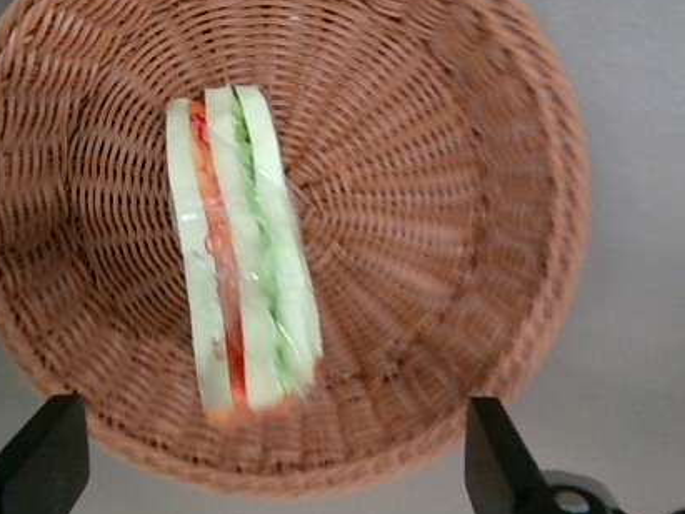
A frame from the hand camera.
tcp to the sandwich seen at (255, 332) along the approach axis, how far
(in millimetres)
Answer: About 86 mm
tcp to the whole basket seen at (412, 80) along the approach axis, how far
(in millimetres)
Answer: About 174 mm
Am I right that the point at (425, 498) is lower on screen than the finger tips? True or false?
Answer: True
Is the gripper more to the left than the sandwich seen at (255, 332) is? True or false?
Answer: False
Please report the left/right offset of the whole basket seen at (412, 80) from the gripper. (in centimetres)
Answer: Right: 5.4 cm
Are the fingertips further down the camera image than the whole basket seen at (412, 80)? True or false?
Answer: True
